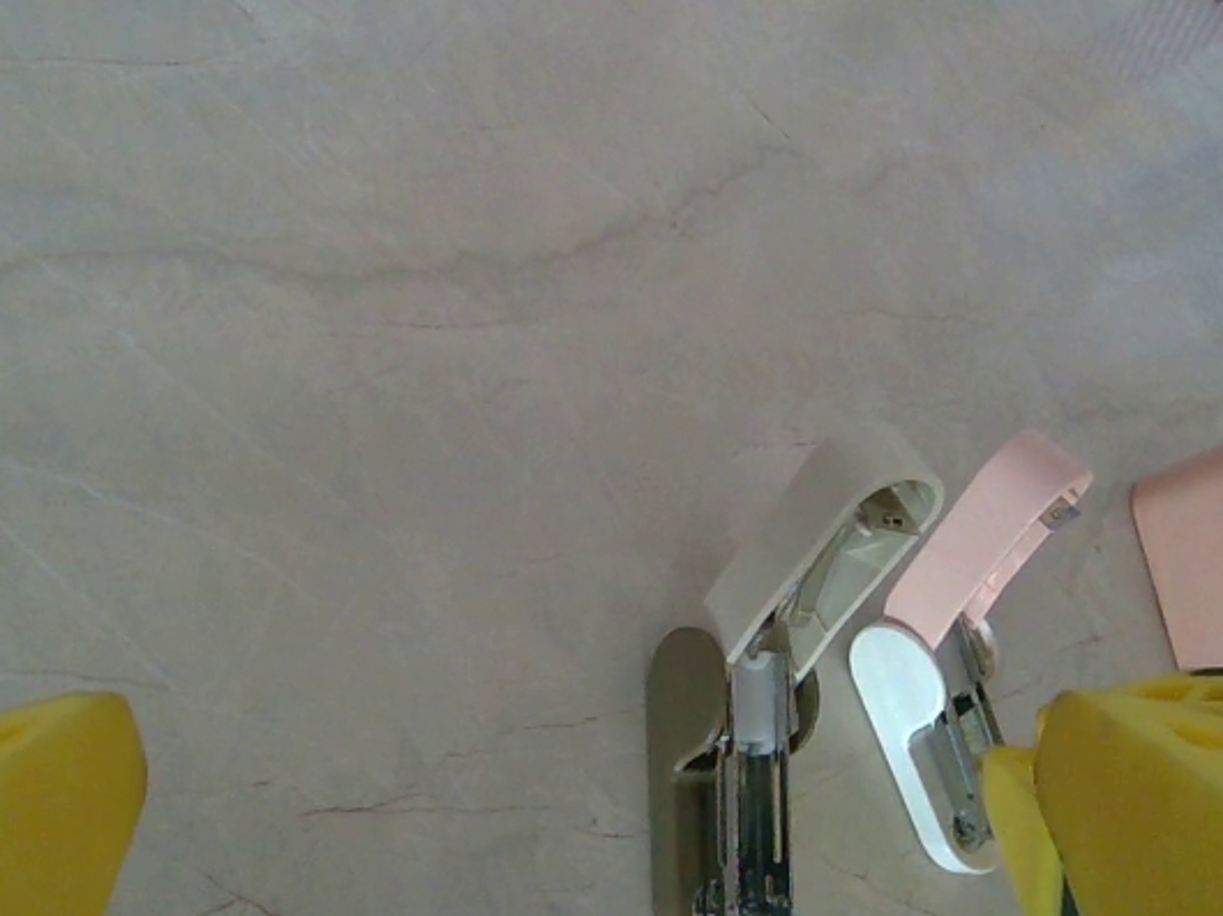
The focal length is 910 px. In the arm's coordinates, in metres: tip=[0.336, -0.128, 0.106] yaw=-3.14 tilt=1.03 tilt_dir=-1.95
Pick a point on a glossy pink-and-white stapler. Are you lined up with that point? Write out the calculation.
Glossy pink-and-white stapler: at (926, 661)
Where the gripper would land if it went straight down: (329, 792)
Error right in the image ≈ 0.129 m
Error up in the image ≈ 0.030 m
Image right, in the arm's axes = (cos(yaw), sin(yaw)) = (cos(-3.14), sin(-3.14)) = (-1.000, -0.002)
Image up, in the arm's axes = (-sin(yaw), cos(yaw)) = (0.002, -1.000)
Move = error right × image right + error up × image up = 0.129 × (-1.000, -0.002) + 0.030 × (0.002, -1.000) = (-0.129, -0.030) m
New position = tip + move = (0.336, -0.128) + (-0.129, -0.030) = (0.207, -0.158) m
Distance to move = √((-0.129)² + (-0.030)²) = 0.132 m
Lined up (within 0.02 m)? 0.132 ≥ 0.02, so no
